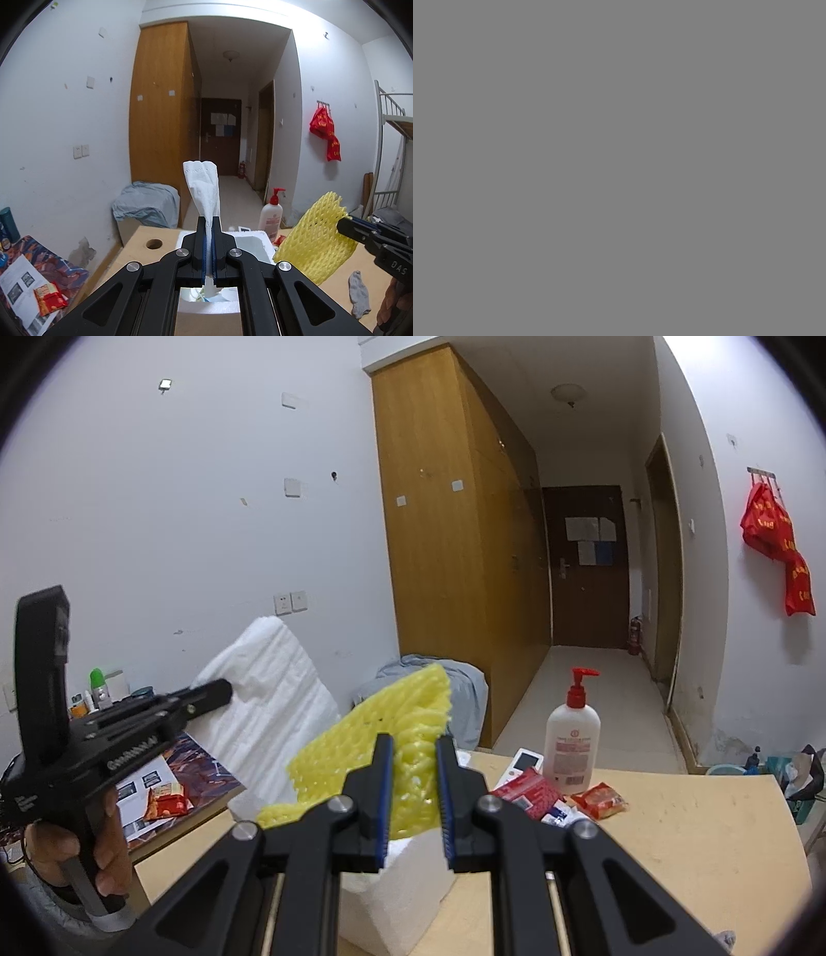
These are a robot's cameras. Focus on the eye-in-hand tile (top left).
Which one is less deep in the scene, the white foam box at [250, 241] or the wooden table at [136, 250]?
I'd say the white foam box.

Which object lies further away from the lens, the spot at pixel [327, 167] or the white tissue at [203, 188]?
The spot at pixel [327, 167] is farther.

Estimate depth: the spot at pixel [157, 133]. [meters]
1.577 meters, roughly.

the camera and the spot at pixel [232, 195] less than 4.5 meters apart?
Yep

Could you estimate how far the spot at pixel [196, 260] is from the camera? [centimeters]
Roughly 7.6 centimeters from the viewpoint.

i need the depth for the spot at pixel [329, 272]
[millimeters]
Somewhere near 99 millimeters.

